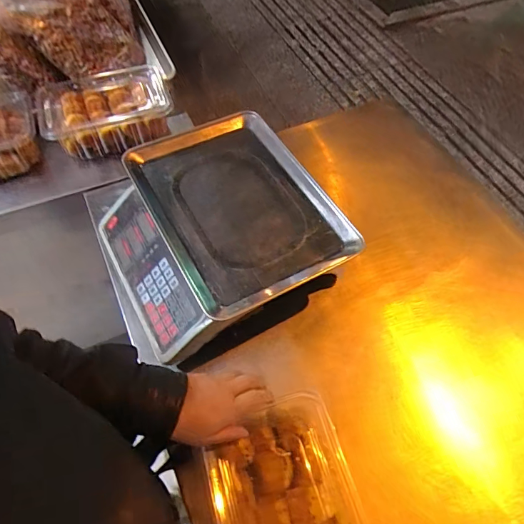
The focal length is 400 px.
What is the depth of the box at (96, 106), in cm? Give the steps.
Edges: (39, 131), (173, 103)
Real size ≈ 27.4 cm
Size in pixels = √((173 - 39)² + (131 - 103)²) = 137 px
Depth = focal length × real size / size in pixels = 400 × 27.4 / 137 = 80.0 cm
